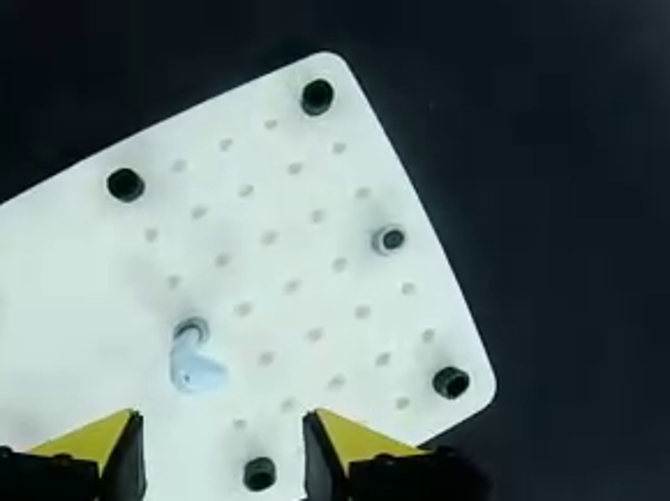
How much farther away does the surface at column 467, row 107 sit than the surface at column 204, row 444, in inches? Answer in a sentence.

The depth of the surface at column 467, row 107 minus the depth of the surface at column 204, row 444 comes out to 1.3 inches.

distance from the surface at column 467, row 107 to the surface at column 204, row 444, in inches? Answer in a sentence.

The estimated distance from the surface at column 204, row 444 to the surface at column 467, row 107 is 6.9 inches.

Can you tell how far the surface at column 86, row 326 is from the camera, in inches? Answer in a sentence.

The estimated depth of the surface at column 86, row 326 from the camera is 6.6 inches.

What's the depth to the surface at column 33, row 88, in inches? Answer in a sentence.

Measured from the camera, the surface at column 33, row 88 is 6.9 inches away.

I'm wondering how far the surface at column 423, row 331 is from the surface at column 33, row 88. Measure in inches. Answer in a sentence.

The direct distance between the surface at column 33, row 88 and the surface at column 423, row 331 works out to 7.6 inches.

